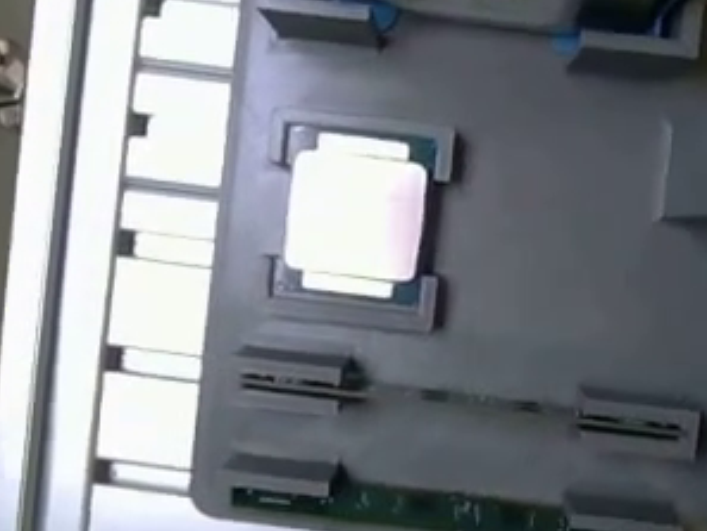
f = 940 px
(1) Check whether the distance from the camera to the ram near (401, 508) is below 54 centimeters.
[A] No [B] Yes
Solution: [B] Yes
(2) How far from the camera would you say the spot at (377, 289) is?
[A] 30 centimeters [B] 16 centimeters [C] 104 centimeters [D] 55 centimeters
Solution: [A] 30 centimeters
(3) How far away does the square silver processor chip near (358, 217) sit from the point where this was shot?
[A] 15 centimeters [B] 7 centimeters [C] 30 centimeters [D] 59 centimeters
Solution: [C] 30 centimeters
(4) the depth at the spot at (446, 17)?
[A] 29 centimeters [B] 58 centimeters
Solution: [A] 29 centimeters
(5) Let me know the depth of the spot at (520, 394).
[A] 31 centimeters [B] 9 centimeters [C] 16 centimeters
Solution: [A] 31 centimeters
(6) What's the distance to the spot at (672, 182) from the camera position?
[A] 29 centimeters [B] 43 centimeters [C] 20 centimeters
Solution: [A] 29 centimeters
